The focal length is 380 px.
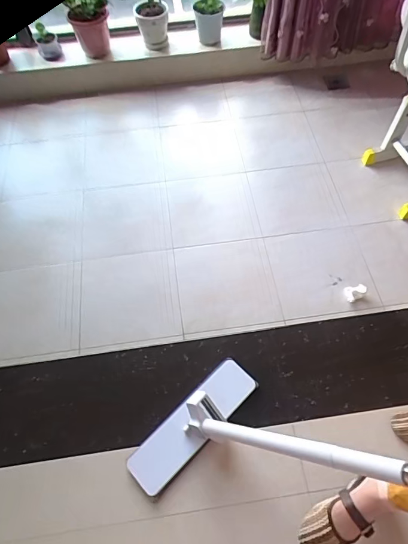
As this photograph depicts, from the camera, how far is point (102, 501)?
0.84 m

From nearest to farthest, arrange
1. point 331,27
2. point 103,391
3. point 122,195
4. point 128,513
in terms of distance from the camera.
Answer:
1. point 128,513
2. point 103,391
3. point 122,195
4. point 331,27

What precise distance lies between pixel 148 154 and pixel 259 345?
2.866ft

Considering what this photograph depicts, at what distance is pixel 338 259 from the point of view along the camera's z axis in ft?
3.87

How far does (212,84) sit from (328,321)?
1091 millimetres

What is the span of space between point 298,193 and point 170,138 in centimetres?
54.0

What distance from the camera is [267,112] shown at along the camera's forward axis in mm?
1515

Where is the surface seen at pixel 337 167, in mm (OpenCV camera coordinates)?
(486, -381, 1375)

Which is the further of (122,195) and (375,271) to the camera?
(122,195)

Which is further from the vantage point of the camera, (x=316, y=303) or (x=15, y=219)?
(x=15, y=219)

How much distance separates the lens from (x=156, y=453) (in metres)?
0.88

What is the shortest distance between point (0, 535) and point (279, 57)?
5.749 feet

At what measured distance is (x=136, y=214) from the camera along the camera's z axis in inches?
51.50

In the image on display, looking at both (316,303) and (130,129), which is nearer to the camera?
(316,303)

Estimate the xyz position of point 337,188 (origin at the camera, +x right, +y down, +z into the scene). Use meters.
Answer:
(0.472, -0.298, 1.335)

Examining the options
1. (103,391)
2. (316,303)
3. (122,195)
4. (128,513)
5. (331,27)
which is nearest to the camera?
(128,513)

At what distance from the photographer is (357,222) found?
125.2 centimetres

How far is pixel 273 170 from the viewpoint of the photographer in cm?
138.1

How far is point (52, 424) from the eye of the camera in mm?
931

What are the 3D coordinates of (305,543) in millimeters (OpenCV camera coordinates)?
(199, 534, 741)

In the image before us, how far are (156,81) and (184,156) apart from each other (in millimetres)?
347

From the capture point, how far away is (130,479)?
864 millimetres

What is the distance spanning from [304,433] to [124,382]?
0.47 metres
